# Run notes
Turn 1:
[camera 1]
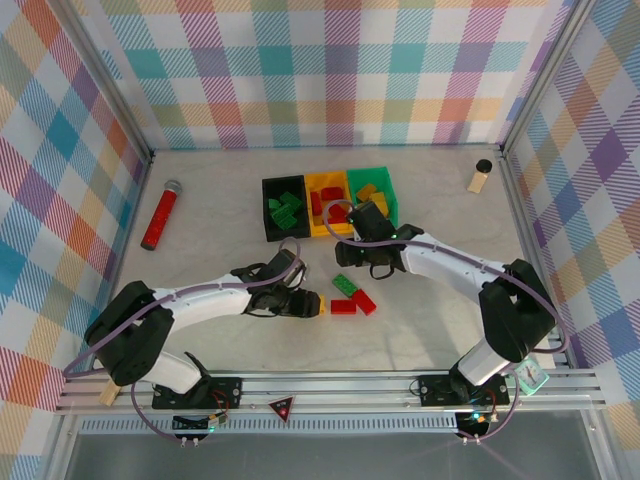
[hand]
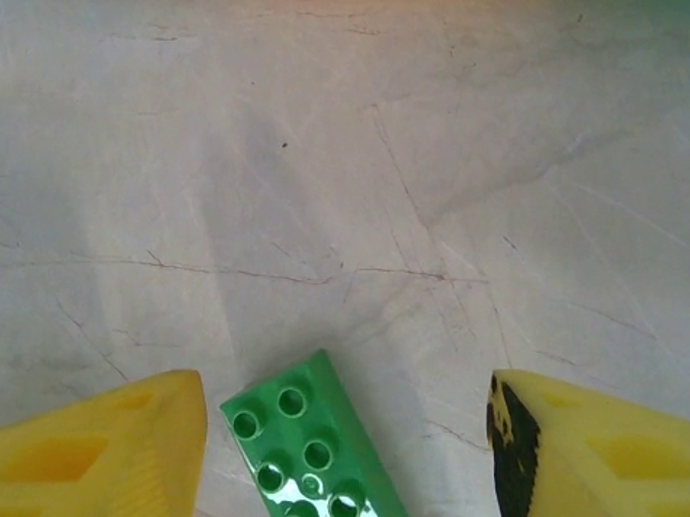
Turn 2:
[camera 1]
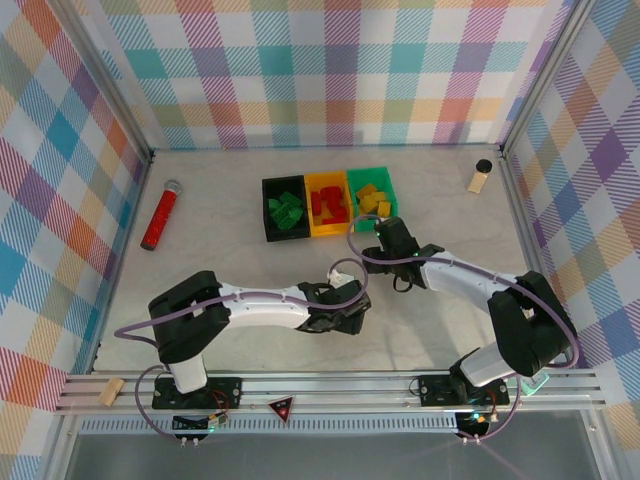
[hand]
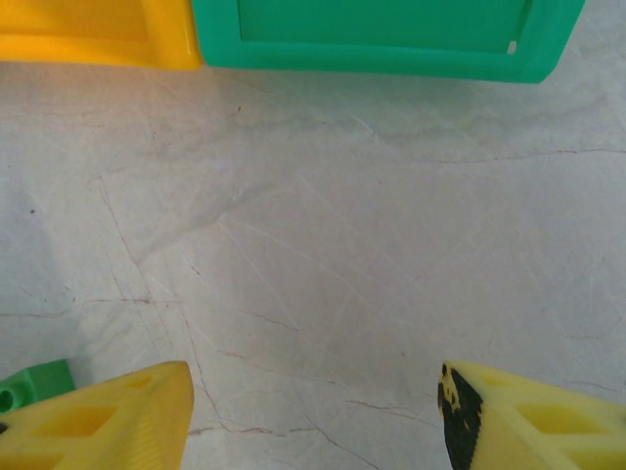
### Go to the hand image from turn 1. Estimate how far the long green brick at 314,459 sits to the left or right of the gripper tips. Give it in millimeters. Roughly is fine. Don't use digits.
Left: eight millimetres.

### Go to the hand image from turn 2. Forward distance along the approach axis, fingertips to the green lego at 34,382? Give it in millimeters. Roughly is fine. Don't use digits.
Thirty-three millimetres.

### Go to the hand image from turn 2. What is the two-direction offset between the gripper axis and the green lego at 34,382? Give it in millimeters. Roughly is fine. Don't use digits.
Left: one hundred one millimetres, then down: thirty-seven millimetres.

